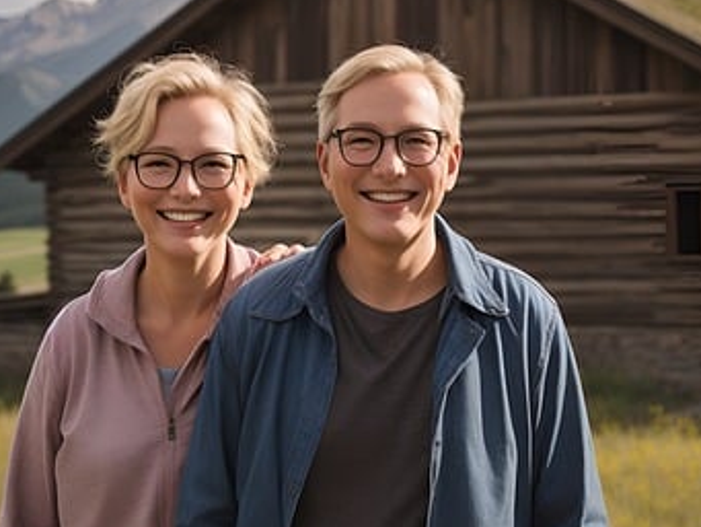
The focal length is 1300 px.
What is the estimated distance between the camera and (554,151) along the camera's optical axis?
14839 mm

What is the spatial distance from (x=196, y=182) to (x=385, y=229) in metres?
0.50

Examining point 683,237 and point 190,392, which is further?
point 683,237

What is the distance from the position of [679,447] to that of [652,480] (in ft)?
4.07

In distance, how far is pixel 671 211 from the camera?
557 inches

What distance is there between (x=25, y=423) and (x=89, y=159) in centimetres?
1459

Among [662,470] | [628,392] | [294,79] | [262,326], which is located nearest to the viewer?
[262,326]

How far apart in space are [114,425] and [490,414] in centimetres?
89

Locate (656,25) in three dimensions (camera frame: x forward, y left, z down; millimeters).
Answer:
(13533, -3225, -2501)

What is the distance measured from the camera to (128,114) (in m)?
3.13

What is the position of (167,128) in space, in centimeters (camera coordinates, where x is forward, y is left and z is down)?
(314, 44, -32)

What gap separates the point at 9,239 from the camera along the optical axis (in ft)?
158

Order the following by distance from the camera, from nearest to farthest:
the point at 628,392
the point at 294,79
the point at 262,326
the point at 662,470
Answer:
the point at 262,326 → the point at 662,470 → the point at 628,392 → the point at 294,79

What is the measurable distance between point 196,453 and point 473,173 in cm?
1249

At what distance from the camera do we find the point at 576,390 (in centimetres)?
302

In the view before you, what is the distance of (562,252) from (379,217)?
12.1 m

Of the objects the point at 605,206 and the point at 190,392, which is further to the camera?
the point at 605,206

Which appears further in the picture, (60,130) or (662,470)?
(60,130)

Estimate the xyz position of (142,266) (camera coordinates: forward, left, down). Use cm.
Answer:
(335, 53, 1)

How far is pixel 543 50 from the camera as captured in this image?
1474 centimetres

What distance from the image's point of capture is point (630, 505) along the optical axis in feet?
28.3

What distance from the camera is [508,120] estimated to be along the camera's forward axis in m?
15.0

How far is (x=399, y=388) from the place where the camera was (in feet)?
9.59
